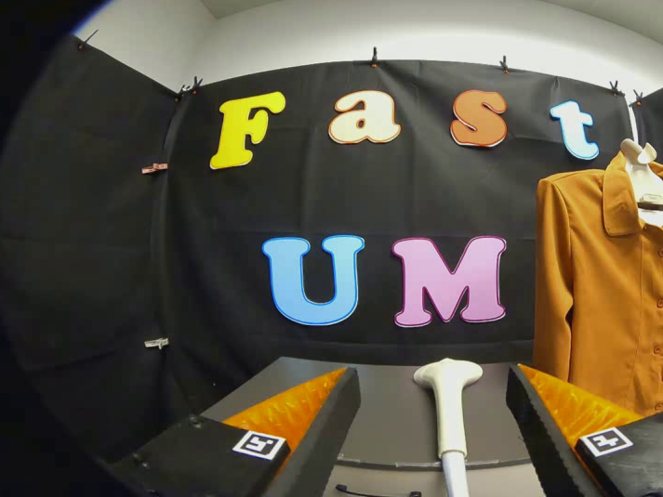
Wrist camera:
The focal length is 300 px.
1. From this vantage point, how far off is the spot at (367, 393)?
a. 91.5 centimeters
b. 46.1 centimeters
b.
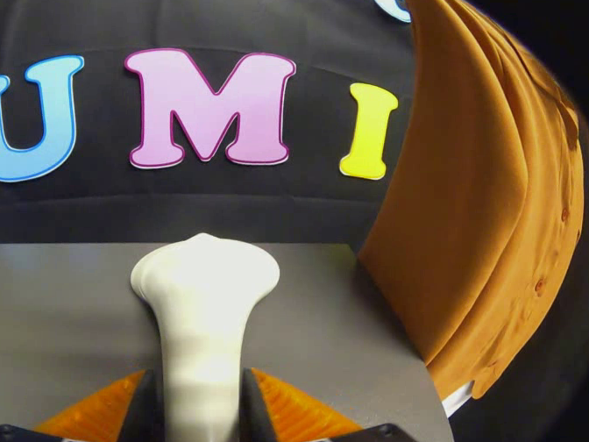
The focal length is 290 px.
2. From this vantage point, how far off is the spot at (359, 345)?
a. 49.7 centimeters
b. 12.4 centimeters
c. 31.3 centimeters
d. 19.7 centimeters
d.
